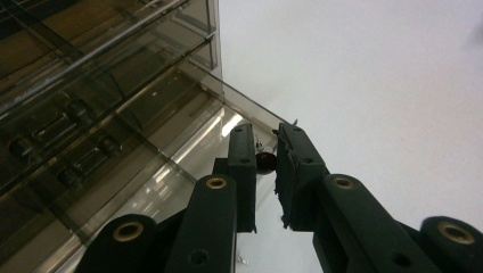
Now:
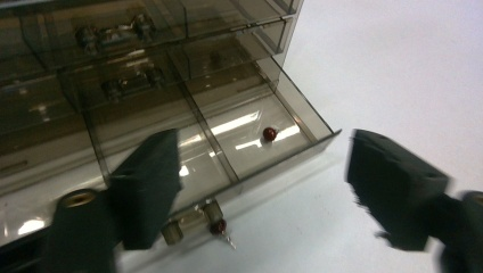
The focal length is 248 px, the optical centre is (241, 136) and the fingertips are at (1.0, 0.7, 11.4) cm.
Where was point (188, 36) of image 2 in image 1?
[125, 96]
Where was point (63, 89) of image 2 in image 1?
[20, 202]
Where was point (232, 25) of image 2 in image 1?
[169, 60]
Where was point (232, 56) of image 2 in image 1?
[176, 88]
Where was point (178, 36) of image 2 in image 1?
[116, 100]
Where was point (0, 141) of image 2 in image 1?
out of view
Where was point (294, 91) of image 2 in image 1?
[240, 97]
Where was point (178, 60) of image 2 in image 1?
[125, 117]
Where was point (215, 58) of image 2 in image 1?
[159, 101]
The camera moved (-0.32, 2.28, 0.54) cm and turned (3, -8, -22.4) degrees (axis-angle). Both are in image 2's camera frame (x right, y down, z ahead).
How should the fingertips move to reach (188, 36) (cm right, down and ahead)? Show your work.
In image 1: (125, 96)
Lens distortion: small
Without the rotation = (125, 96) rotated by (-3, 8, 22.4) degrees = (185, 78)
Disparity in y = 78 - 36 = 42 px
Pixels from centre = 78 - 136 = -58 px
Depth = (focal length * move down - pixels from centre * move ahead) / disparity = (248 * 2.28 - (-58) * 0.54) / 42 = (565.44 - (-31.32)) / 42 = 596.76 / 42 = 14.2 cm
Right of the camera = (x - centre x) * depth / focal length = (188 - 241) * 14.2 / 248 = -3.0 cm
Down from the camera = (y - centre y) * depth / focal length = (36 - 136) * 14.2 / 248 = -5.7 cm
From the fingertips = (right, down, depth) - fingertips = (-3.0, -5.7, 14.2) - (1.0, 0.7, 11.4) = (-4.0, -6.4, 2.8) cm
Between the fingers? no
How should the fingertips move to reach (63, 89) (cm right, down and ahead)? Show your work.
In image 1: (20, 202)
Lens distortion: small
Without the rotation = (20, 202) rotated by (-3, 8, 22.4) degrees = (64, 133)
Disparity in y = 133 - 89 = 44 px
Pixels from centre = 133 - 136 = -3 px
Depth = (focal length * move down - pixels from centre * move ahead) / disparity = (248 * 2.28 - (-3) * 0.54) / 44 = (565.44 - (-1.62)) / 44 = 567.06 / 44 = 12.9 cm
Right of the camera ≈ -9.4 cm
Down from the camera ≈ -2.5 cm
From the fingertips = (right, down, depth) - fingertips = (-9.4, -2.5, 12.9) - (1.0, 0.7, 11.4) = (-10.4, -3.2, 1.5) cm
Between the fingers? no
